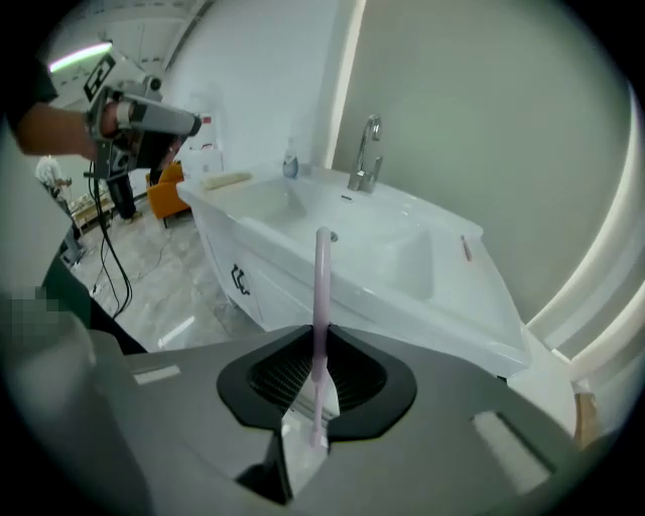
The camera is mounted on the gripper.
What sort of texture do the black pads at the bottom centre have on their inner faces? Fine ridges
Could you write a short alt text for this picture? A gripper holds a slim pink object in front of a white sink while a person holds another device at the left.
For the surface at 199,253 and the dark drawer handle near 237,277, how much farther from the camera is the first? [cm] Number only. 76.7
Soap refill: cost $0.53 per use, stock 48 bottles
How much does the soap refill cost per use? The soap refill costs $0.53 per use.
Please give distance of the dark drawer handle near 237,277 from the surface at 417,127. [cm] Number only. 90.3
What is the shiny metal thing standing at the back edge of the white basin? A faucet
